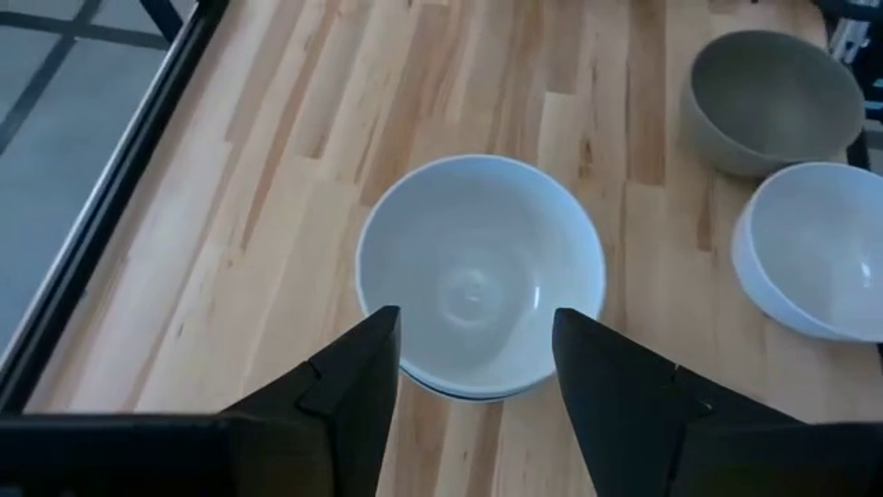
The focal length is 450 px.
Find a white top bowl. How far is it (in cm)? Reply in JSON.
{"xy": [482, 278], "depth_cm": 34.7}
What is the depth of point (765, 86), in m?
0.452
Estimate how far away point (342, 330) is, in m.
0.407
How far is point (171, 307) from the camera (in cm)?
41.9
